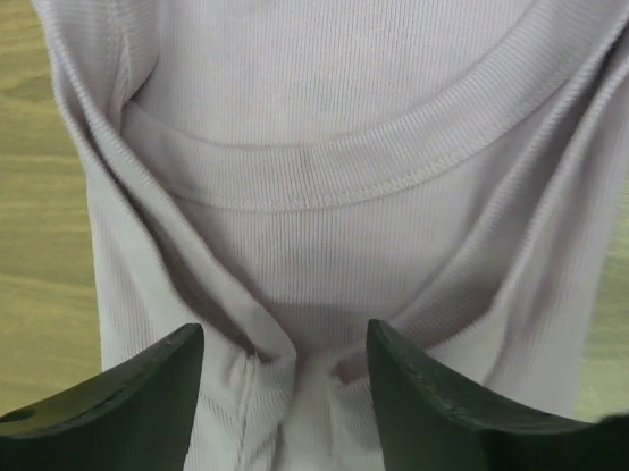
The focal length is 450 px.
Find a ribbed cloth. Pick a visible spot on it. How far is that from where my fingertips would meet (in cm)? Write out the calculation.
Where the fingertips would meet: at (284, 333), depth ~ 14.9 cm
Ribbed cloth: at (309, 169), depth ~ 17.1 cm
Forward = object depth - fingertip depth = 17.1 - 14.9 = 2.2 cm
Right of the fingertips ~ 0.9 cm
Down from the fingertips ~ -6.0 cm
Total distance = sqrt(forward**2 + right**2 + down**2) = sqrt(2.2**2 + 0.9**2 + (-6.0)**2) = 6.5 cm
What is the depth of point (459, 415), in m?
0.074
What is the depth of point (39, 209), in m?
0.206
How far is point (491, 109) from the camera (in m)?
0.152
